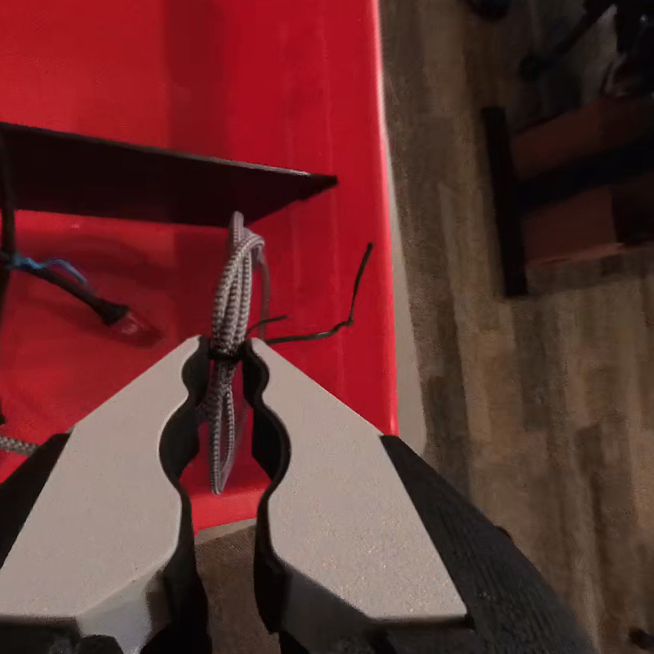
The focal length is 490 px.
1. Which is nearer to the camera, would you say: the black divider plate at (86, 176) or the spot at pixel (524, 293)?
The black divider plate at (86, 176).
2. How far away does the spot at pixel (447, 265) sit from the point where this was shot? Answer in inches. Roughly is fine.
59 inches.
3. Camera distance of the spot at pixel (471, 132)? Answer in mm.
1608 millimetres.
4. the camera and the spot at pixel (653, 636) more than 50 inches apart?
Yes.
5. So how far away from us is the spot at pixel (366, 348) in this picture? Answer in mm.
213 millimetres.
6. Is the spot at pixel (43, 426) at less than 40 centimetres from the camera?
Yes.
